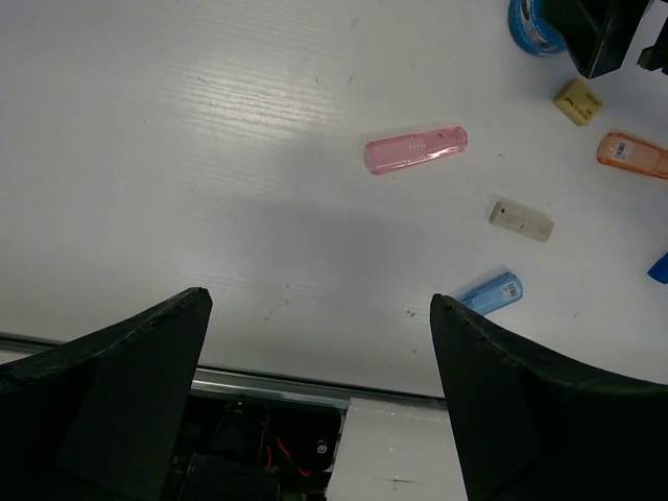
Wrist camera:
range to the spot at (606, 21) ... 20.9 centimetres.
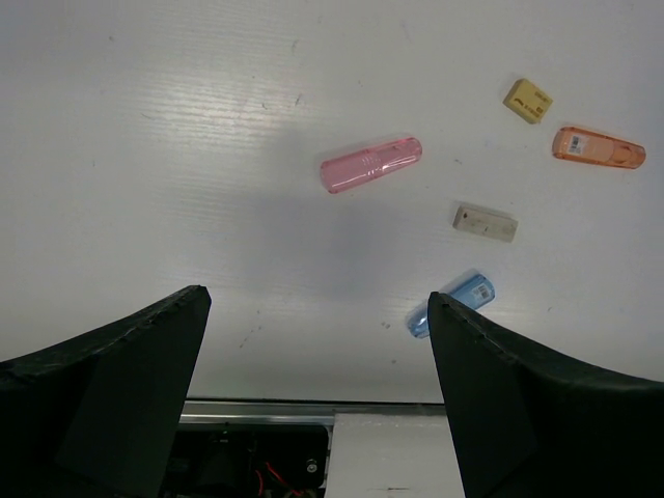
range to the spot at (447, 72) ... 32.6 centimetres.
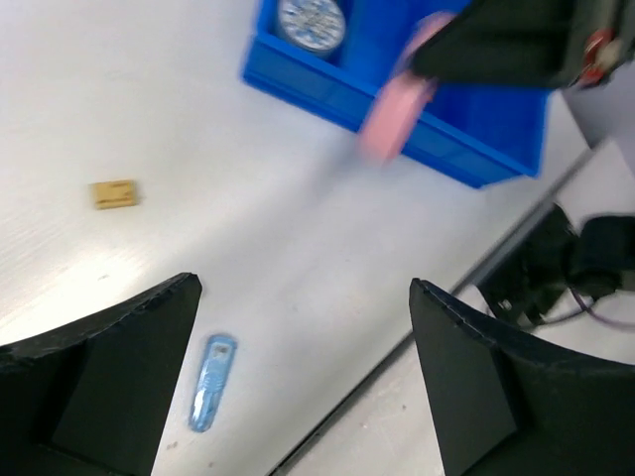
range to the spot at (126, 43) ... 36.0 centimetres.
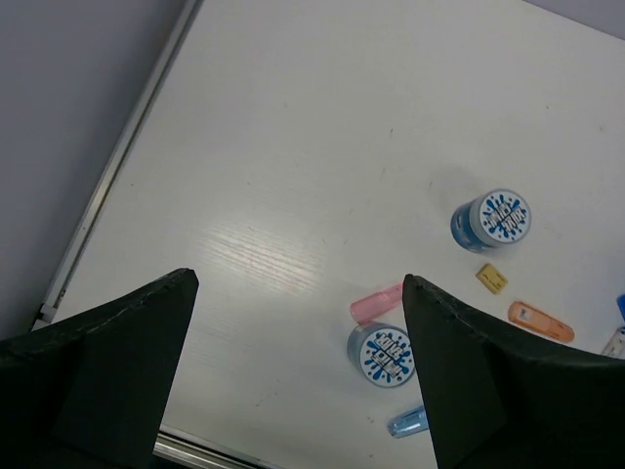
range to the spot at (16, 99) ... 34.1 centimetres.
